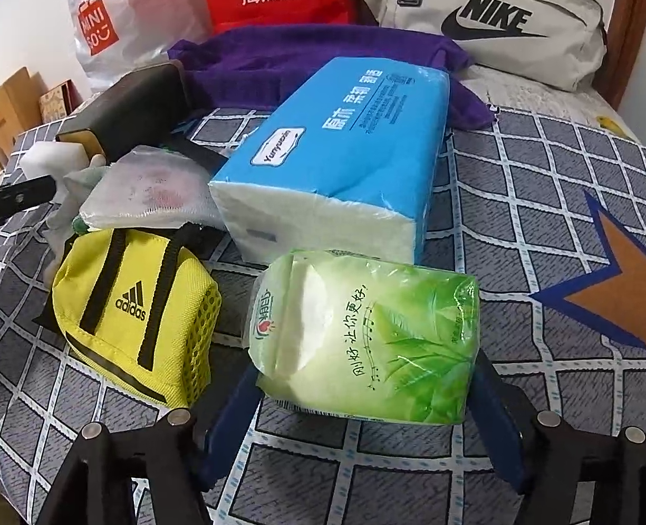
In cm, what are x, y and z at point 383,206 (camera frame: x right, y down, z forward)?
(2.0, -1.9, 10.9)

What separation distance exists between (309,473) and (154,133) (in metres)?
0.29

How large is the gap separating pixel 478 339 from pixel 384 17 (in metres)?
0.45

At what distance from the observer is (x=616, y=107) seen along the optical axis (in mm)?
386

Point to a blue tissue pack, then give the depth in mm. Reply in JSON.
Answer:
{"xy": [341, 156], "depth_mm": 123}

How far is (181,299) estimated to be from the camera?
0.12 meters

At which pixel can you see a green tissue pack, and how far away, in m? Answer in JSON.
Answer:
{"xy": [368, 336], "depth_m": 0.095}

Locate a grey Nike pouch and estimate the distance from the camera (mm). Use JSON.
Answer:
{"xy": [489, 15], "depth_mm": 280}

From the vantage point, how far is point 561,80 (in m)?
0.30

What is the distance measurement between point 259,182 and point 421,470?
0.12m

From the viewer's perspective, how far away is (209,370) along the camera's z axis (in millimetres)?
131

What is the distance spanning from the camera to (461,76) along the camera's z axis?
11.83 inches

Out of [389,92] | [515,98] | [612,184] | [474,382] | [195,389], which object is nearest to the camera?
[474,382]

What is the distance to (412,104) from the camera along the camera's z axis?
0.15 m

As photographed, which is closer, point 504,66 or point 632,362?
point 632,362

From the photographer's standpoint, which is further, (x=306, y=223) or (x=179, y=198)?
(x=179, y=198)

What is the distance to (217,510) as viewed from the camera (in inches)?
3.76

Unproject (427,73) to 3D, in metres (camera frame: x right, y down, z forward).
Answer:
(0.063, -0.122, 0.175)

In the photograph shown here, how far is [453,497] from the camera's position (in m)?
0.08

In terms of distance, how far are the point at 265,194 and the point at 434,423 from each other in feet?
0.33
